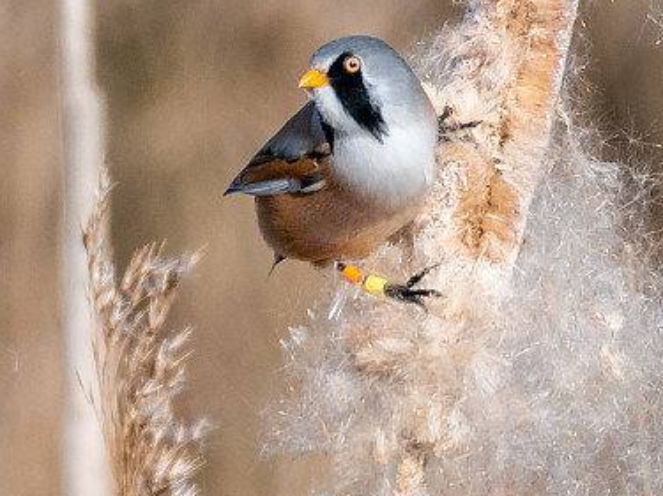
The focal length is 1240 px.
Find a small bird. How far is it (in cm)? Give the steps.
Pixel: (349, 165)
Edge pixels: (324, 263), (373, 37)
Size in the image = √((373 - 324)² + (263 - 37)²) = 231 px
Actual size ≈ 6.2 cm
Depth = focal length · actual size / size in the image = 1240 · 6.2 / 231 = 33.3 cm
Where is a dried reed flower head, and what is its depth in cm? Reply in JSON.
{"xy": [142, 424], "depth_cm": 35.2}
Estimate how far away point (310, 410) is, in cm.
36.8
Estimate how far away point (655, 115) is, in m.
0.504
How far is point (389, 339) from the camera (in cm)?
34.1
